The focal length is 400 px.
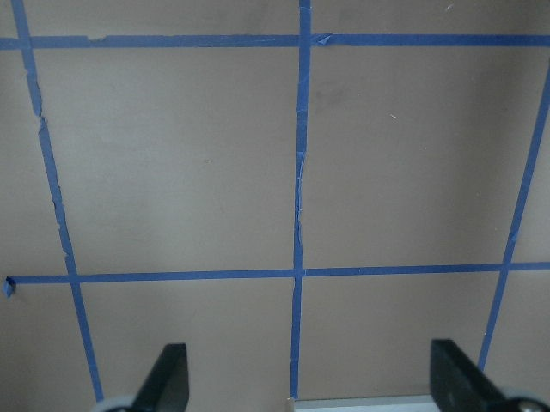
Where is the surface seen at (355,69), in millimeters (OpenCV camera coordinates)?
(72, -127, 365)

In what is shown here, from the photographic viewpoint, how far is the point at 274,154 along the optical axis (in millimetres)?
391

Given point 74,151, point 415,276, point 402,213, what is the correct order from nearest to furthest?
point 74,151 < point 402,213 < point 415,276

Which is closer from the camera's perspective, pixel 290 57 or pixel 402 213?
pixel 290 57

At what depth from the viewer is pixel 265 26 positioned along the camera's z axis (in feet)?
1.141

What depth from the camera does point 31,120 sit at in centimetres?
36.7

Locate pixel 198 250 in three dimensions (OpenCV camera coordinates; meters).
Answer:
(-0.083, 0.046, 0.427)

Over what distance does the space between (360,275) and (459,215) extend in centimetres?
12.4

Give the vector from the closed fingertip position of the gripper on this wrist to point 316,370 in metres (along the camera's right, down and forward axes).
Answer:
(0.038, 0.146, 0.337)

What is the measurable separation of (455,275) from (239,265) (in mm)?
246

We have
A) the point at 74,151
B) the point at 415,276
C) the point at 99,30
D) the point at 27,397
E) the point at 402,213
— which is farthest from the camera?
the point at 27,397

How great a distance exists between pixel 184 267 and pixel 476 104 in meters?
0.339

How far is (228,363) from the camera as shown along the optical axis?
48.7 centimetres

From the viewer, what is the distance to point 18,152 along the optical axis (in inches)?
14.85

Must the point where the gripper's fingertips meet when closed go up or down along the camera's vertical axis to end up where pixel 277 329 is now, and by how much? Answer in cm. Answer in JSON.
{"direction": "down", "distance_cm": 8.6}

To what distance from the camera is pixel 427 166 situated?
0.404 meters

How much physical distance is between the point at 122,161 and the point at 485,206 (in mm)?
376

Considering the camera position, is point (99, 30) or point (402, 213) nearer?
point (99, 30)

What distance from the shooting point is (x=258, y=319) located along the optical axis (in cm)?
46.4

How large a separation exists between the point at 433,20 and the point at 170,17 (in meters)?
0.230

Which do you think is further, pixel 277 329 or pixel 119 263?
pixel 277 329

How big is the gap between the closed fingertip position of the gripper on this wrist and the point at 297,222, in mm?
264

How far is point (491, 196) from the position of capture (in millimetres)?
420

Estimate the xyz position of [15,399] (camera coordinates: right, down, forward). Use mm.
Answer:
(-323, 239, 492)

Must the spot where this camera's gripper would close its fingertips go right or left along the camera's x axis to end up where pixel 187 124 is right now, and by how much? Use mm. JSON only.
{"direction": "left", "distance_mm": 96}

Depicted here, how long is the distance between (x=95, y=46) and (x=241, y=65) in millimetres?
128

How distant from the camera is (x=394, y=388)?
51.5 cm
